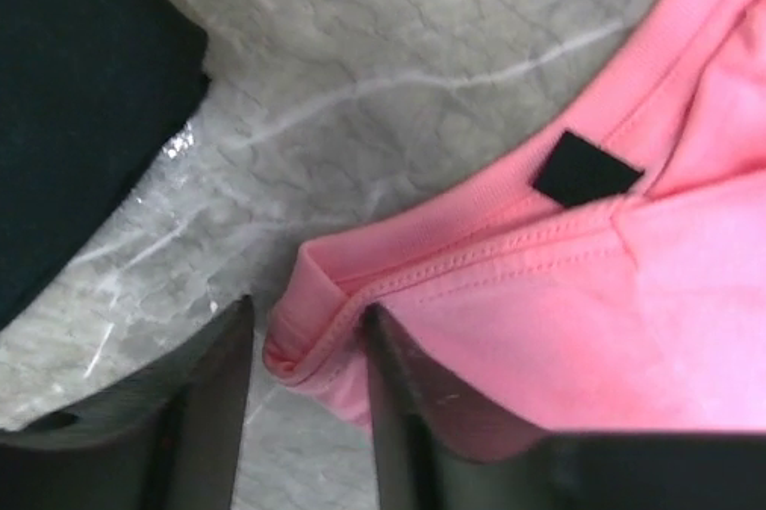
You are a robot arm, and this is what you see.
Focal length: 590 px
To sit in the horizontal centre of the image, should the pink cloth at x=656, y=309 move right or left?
Left
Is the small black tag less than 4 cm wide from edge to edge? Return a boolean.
True
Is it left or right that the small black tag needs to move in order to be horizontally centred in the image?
Left
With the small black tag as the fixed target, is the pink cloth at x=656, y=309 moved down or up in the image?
Up
